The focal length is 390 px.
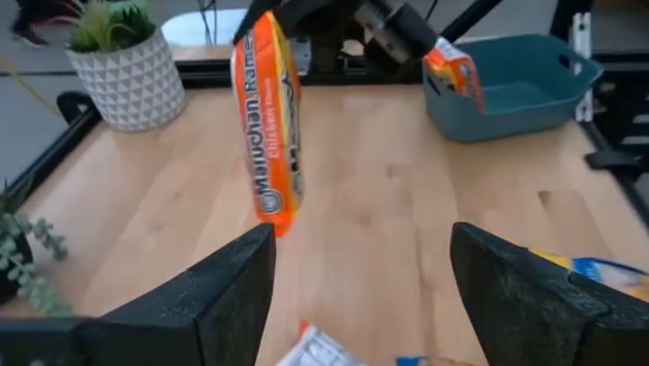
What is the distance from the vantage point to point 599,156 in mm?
453

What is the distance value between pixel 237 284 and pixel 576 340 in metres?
0.059

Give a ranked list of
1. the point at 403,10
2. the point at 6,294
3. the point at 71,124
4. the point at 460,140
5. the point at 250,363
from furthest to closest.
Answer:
1. the point at 71,124
2. the point at 460,140
3. the point at 6,294
4. the point at 403,10
5. the point at 250,363

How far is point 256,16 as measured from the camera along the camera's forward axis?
22.8 centimetres

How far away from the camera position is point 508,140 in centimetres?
50.2

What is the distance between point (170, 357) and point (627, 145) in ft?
2.640

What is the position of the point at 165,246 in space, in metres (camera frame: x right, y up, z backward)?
(-0.172, -0.069, -0.420)

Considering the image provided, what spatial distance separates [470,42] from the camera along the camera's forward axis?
0.553m

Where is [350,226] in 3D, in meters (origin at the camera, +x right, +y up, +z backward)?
(0.028, -0.047, -0.418)

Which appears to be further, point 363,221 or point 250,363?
point 363,221

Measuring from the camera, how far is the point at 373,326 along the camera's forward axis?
33.2 cm

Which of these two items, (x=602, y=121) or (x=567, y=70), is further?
(x=602, y=121)

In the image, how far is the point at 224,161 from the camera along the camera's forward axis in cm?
52.1

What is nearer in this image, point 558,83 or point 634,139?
point 558,83

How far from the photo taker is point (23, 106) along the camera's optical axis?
2.500 m

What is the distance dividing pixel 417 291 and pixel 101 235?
13.82 inches

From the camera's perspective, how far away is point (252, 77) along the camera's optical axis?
0.710 ft

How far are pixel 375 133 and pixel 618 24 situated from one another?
9.883ft

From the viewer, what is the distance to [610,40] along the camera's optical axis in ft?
7.989

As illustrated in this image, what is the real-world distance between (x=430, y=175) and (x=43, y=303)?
42.2 cm

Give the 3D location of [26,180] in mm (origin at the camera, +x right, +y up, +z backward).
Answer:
(-382, 4, -496)

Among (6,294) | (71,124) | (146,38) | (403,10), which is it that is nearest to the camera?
(403,10)

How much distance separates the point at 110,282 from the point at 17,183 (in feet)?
0.744
